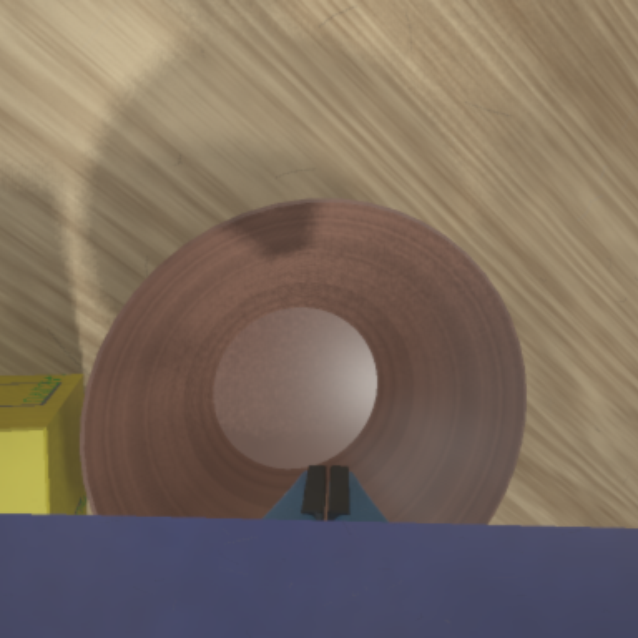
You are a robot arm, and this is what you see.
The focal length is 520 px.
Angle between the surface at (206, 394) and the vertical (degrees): 43
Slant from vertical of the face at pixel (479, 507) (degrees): 36
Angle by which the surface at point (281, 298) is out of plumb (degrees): 40
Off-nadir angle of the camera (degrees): 17
